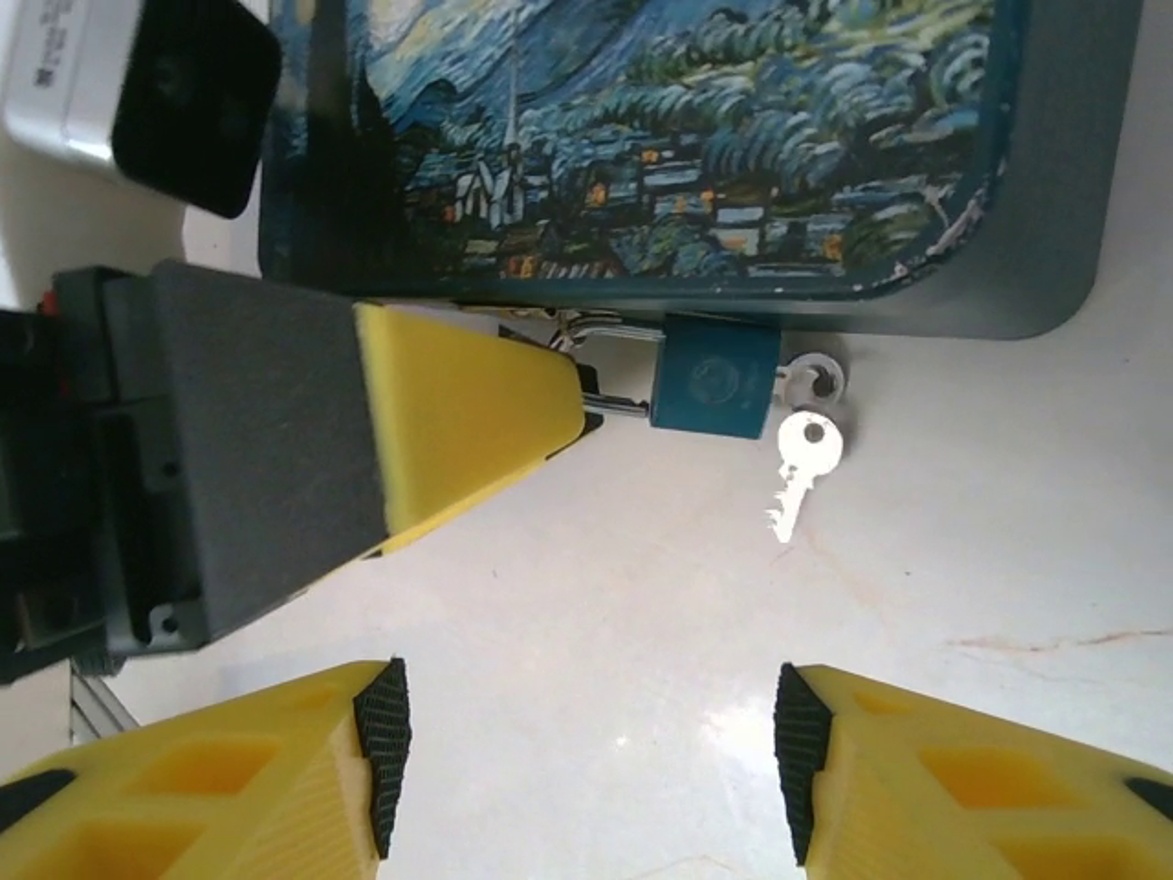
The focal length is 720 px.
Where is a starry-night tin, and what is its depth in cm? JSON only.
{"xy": [734, 147], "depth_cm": 9.1}
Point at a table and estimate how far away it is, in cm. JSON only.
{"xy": [1027, 550], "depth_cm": 13.3}
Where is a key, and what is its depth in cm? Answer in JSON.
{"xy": [801, 473], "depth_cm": 16.3}
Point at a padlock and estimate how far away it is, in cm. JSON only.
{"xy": [719, 376], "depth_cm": 14.1}
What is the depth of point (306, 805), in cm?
6.4
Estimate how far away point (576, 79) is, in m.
0.108
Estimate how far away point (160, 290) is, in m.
0.107
